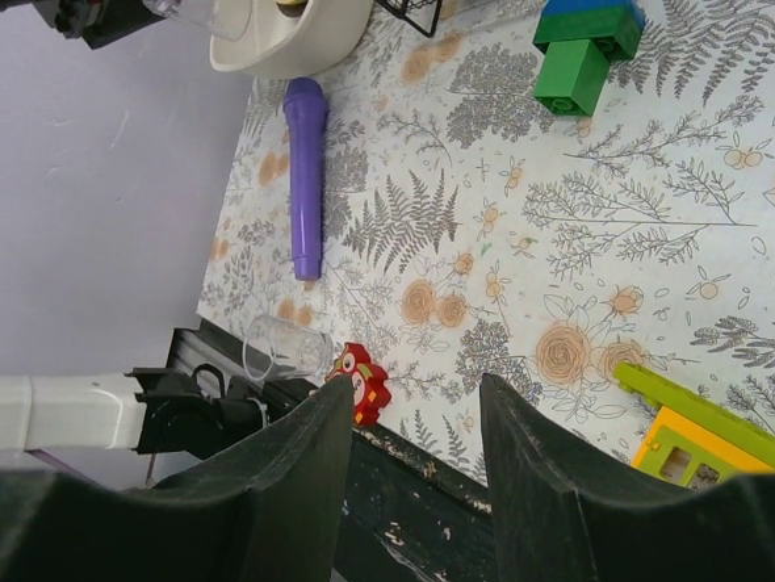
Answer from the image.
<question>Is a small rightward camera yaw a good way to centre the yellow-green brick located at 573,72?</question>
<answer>Yes.</answer>
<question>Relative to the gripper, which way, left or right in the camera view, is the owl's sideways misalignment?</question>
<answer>Left.</answer>
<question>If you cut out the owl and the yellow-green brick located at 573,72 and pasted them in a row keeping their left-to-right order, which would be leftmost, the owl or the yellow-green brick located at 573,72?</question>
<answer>The owl.</answer>
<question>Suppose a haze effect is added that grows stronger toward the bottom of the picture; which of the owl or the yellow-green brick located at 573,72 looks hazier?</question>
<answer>The owl.</answer>
